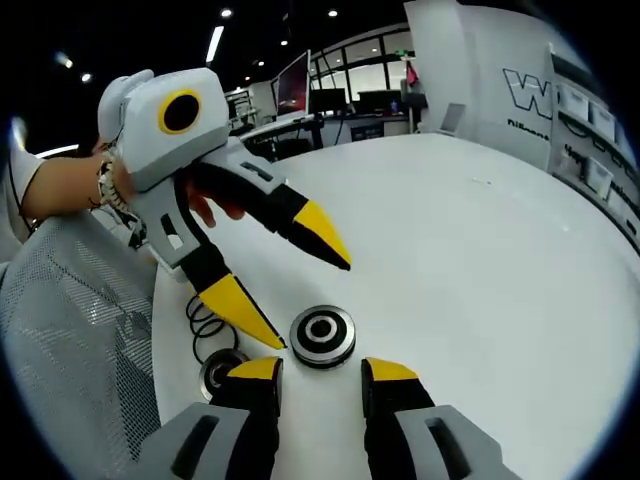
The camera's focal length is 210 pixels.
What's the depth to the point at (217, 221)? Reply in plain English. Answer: About 314 millimetres.
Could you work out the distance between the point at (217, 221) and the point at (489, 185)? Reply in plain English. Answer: That's roughly 519 millimetres.
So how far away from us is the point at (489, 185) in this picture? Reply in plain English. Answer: Estimated at 314 millimetres.
